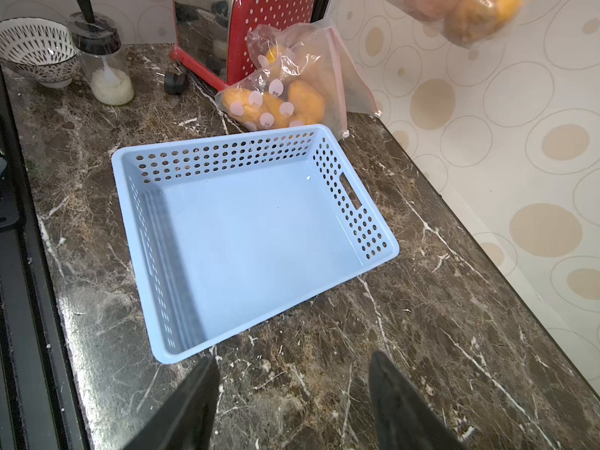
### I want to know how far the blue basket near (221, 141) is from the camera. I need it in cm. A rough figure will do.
about 37 centimeters

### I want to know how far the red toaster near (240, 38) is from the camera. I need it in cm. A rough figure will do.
about 42 centimeters

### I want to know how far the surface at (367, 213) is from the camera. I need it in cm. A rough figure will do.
about 41 centimeters

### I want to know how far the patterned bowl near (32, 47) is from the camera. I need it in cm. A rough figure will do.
about 40 centimeters

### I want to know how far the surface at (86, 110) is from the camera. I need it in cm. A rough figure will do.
about 42 centimeters

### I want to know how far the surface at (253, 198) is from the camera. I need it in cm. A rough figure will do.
about 44 centimeters

